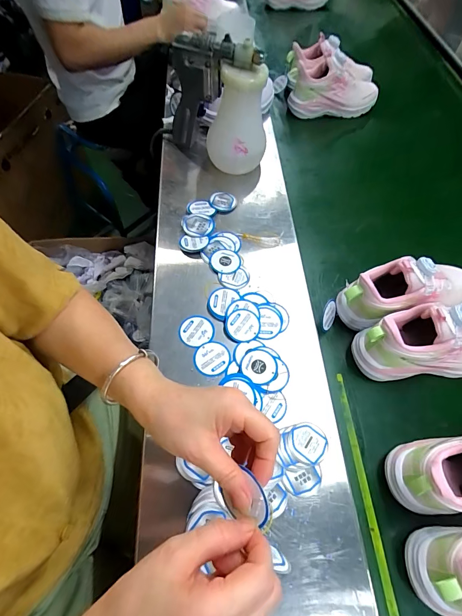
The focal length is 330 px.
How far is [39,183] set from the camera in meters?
1.161

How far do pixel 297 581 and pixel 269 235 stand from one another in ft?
1.490

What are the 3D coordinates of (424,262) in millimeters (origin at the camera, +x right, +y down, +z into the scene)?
(256, -60, 433)

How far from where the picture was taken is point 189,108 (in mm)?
585

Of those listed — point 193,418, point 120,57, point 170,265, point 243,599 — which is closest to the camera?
point 243,599

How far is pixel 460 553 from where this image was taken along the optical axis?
0.994 ft

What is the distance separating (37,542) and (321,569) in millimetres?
272

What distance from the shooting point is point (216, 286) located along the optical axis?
0.495 meters

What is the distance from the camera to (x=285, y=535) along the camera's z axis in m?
0.347

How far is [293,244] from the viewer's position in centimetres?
54.9

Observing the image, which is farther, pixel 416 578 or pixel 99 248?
pixel 99 248

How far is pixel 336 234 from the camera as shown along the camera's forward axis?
23.84 inches

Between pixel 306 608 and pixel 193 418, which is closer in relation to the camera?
pixel 193 418

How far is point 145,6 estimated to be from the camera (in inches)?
34.52

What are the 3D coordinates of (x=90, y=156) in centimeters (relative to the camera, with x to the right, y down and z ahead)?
(-62.4, -67.3, 145.7)

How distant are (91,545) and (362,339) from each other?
1.505ft

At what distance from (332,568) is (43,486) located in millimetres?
292

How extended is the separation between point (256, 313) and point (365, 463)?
0.241 metres

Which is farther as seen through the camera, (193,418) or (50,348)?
(50,348)

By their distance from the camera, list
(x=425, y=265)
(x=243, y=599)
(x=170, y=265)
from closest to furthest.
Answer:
(x=243, y=599) → (x=425, y=265) → (x=170, y=265)

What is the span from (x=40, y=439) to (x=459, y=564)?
0.380m

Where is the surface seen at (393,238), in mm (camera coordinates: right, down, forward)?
(302, -128, 606)

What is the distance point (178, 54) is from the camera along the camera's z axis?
1.653 ft
